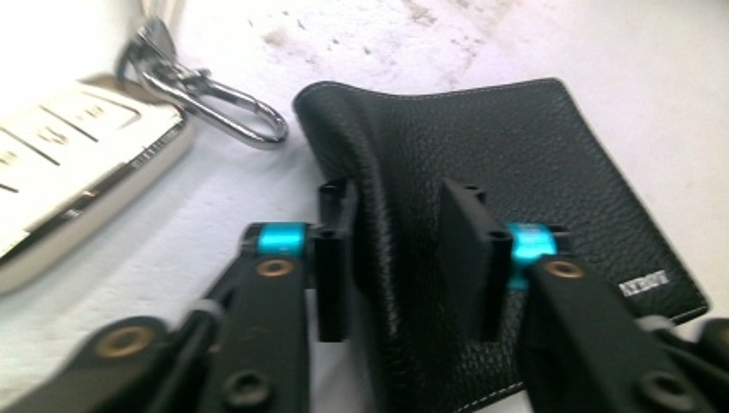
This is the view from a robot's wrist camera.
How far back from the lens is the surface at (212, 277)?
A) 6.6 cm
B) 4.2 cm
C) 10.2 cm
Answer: C)
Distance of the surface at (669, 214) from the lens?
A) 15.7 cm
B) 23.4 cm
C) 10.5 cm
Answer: A)
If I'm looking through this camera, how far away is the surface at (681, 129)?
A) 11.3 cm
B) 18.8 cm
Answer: B)
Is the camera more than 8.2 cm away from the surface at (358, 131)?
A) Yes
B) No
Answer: A)
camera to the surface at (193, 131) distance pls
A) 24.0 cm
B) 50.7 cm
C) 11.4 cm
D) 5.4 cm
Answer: C)
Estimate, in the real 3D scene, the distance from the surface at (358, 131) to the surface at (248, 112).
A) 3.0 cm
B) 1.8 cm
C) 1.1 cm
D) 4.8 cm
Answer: D)
